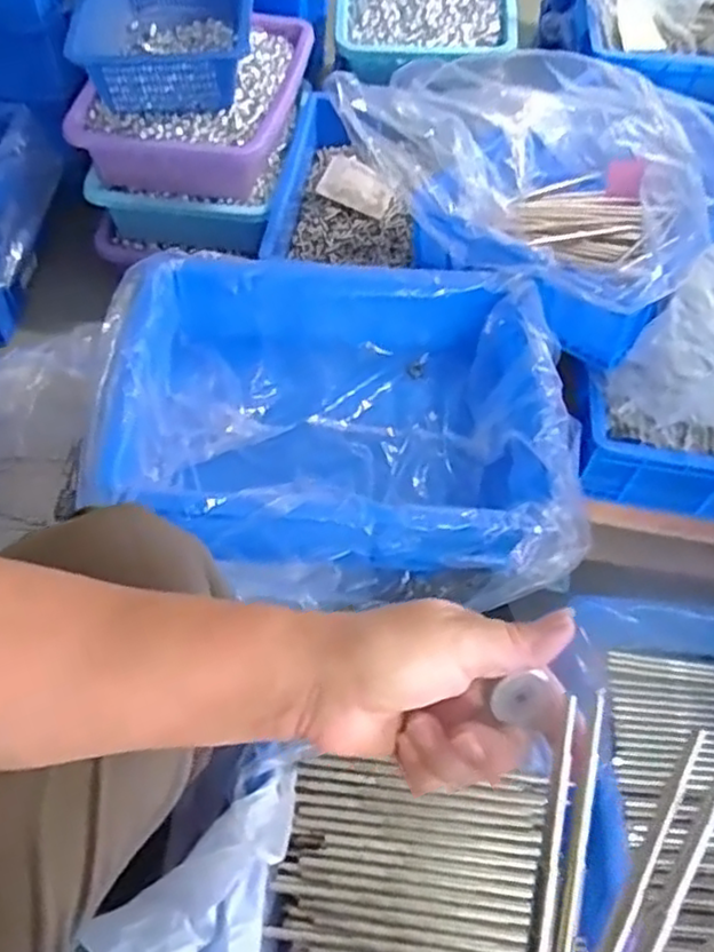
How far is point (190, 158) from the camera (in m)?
1.058
